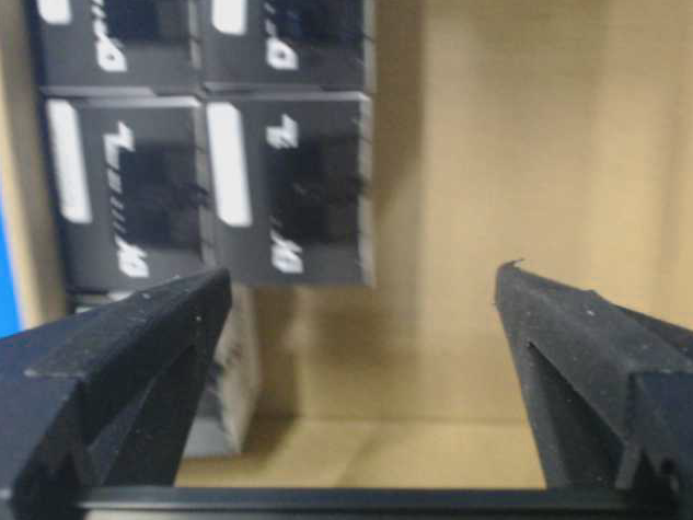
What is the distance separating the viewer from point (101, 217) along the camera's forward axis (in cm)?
22.3

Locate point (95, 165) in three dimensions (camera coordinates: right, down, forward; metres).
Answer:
(-0.077, -0.029, 0.217)

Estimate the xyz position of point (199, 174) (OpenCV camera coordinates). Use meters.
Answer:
(-0.045, -0.026, 0.218)

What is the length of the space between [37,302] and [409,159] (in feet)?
0.447

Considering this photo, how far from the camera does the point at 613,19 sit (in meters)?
0.244

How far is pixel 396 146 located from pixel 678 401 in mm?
190

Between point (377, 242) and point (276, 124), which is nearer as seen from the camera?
point (276, 124)

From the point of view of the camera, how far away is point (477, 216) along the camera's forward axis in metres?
0.268

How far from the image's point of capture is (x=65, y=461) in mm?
86

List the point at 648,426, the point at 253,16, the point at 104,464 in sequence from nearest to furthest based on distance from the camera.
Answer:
the point at 648,426 < the point at 104,464 < the point at 253,16

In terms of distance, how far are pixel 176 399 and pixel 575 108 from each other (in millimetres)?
186

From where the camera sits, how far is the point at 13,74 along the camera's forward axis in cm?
20.3

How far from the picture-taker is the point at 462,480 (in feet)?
0.880

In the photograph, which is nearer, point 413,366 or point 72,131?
point 72,131

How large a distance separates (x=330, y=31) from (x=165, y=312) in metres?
0.112

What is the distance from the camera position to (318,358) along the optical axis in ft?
0.960

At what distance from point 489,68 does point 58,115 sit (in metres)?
0.144

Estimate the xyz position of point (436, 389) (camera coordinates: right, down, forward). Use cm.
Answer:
(3.7, 5.3, 29.3)

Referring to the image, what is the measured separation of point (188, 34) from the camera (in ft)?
0.669

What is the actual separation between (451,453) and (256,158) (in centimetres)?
14.4

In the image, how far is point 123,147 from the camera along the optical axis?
0.215 metres

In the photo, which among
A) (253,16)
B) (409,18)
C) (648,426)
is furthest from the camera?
(409,18)

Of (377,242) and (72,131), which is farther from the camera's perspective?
(377,242)
